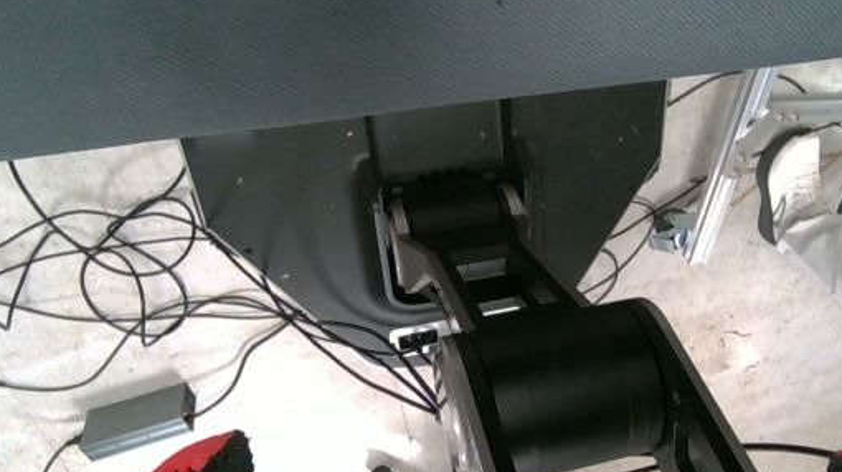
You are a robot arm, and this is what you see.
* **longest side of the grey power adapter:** 22.1 centimeters
